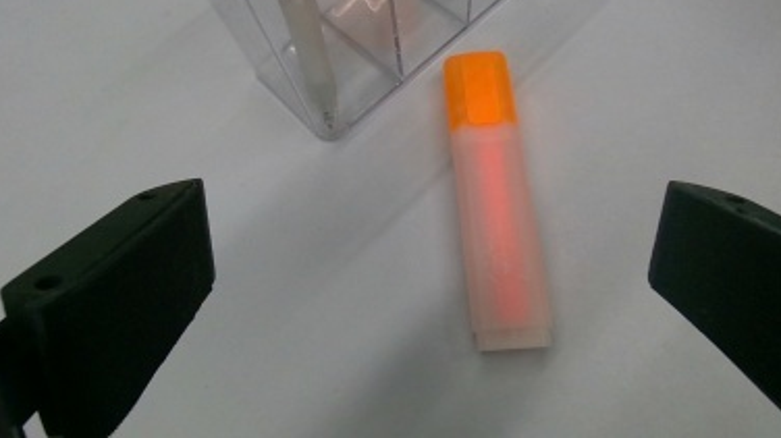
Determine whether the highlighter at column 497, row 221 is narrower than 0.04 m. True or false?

True.

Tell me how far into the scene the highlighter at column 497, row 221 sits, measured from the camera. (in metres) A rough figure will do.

0.16 m.

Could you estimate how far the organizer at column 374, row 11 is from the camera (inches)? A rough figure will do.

6 in.

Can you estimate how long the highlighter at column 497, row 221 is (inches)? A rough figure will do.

4 in.

